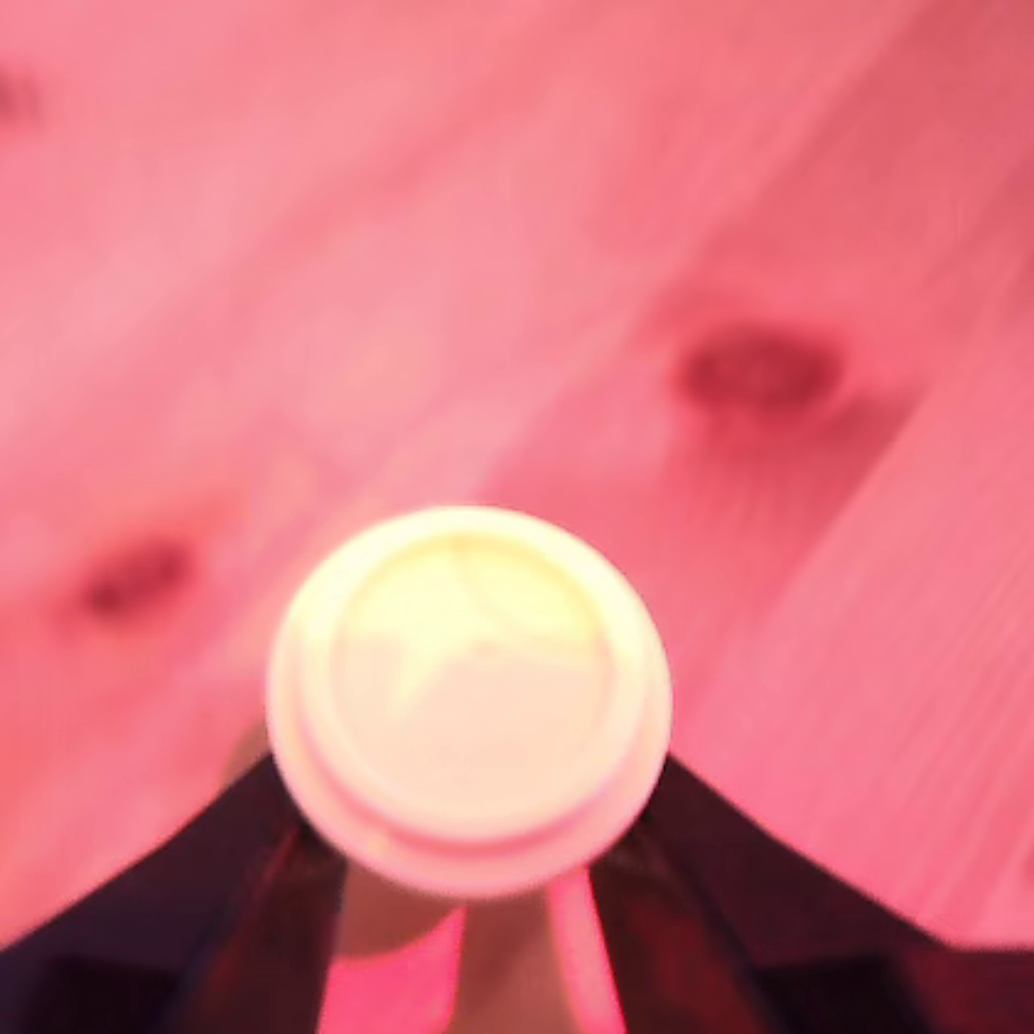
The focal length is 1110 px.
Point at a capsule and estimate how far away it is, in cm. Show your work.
Pixel: (470, 701)
Opposite edges: (266, 703), (671, 703)
Span in the image = 671 - 266 = 405 px
Real span: about 3.5 cm
Distance from the camera = focal length * real span / span in the image = 1110 * 3.5 / 405 = 9.6 cm
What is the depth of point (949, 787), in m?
0.159
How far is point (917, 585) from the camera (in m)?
0.172
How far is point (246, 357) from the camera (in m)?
0.182
